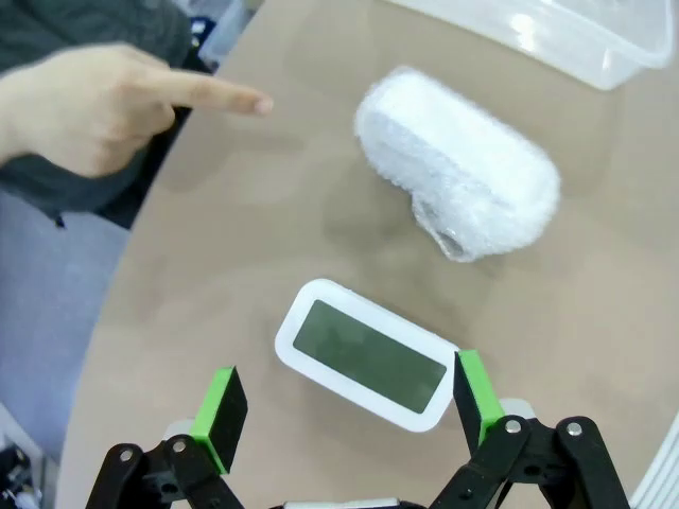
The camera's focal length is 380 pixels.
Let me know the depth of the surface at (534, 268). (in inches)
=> 12.0 in.
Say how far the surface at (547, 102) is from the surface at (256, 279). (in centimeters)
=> 32.4 cm.
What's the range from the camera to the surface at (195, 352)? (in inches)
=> 13.2 in.
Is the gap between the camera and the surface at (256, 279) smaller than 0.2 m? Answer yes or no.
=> No.
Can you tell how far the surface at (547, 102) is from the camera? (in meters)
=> 0.315 m.
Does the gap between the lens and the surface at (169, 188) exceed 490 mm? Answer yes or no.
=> No.
